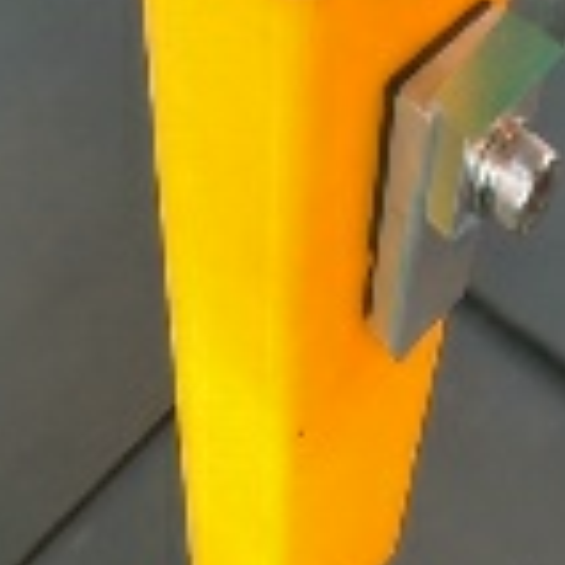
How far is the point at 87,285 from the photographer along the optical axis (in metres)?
0.459

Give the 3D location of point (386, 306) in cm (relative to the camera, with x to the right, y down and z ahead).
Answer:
(1.8, 0.3, 14.1)

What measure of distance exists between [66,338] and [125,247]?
51 millimetres

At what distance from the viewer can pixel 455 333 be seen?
514mm

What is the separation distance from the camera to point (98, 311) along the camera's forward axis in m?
0.460

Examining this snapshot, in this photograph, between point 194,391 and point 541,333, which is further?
point 541,333

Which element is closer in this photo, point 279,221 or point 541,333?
point 279,221

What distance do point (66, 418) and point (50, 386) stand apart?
0.051ft

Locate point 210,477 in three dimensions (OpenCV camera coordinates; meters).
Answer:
(-0.016, 0.032, 0.183)

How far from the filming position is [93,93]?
0.468 metres

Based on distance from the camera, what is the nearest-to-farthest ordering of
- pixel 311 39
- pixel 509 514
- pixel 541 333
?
1. pixel 311 39
2. pixel 509 514
3. pixel 541 333

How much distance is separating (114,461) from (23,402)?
5.6 centimetres

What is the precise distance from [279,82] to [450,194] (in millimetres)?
28

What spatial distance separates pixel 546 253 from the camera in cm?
49.9

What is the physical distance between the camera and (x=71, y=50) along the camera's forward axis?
0.464 metres

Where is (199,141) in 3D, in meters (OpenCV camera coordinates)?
(-0.013, -0.016, 0.132)

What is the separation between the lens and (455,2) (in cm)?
12.6

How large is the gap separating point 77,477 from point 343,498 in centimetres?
29.3

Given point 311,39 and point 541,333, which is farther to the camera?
point 541,333

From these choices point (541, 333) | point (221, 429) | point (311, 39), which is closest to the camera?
point (311, 39)

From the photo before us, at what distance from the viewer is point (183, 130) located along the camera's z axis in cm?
13.5

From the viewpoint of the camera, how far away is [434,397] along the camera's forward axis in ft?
1.601

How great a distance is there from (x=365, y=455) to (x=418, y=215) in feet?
0.206
